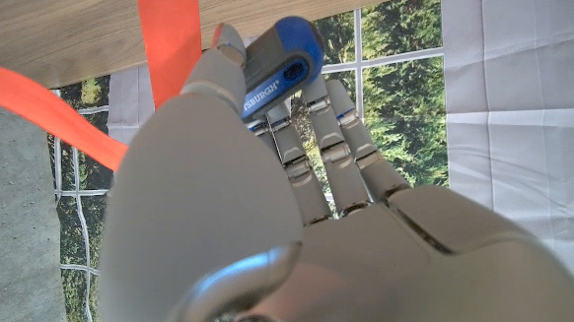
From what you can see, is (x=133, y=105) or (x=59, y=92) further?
(x=59, y=92)

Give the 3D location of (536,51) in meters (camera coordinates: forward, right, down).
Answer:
(0.288, 0.325, -0.131)

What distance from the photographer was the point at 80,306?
2.041 feet

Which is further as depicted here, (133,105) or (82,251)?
(82,251)

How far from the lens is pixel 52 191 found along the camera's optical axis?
2.301 ft

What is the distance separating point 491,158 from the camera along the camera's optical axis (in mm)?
298

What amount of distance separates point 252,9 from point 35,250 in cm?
89.8

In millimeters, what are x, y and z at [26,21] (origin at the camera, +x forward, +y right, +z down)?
(349, -409, -201)

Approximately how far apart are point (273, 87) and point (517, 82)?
1.196ft

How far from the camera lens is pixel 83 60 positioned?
486 mm

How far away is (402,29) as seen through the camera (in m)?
0.339

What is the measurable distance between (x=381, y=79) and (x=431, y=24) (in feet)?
0.315

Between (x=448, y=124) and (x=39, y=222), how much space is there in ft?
3.508

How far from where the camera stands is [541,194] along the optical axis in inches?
10.98

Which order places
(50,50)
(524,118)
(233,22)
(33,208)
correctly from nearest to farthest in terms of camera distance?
1. (524,118)
2. (233,22)
3. (50,50)
4. (33,208)

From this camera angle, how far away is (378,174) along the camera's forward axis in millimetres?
105

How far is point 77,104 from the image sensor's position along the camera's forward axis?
0.607m
